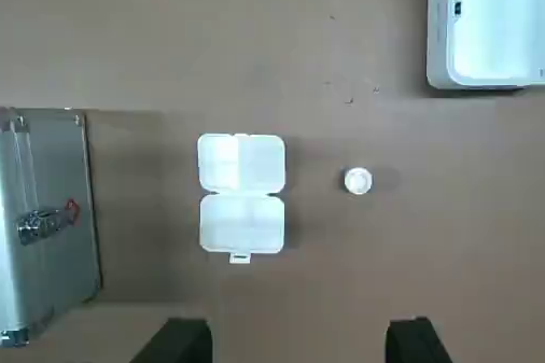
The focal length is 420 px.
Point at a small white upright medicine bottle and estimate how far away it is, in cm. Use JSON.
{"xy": [359, 181], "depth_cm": 50.7}
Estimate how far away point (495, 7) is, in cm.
50.0
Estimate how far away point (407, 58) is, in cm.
51.9
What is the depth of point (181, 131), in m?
0.54
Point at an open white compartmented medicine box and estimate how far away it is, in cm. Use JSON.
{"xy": [242, 193], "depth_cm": 54.1}
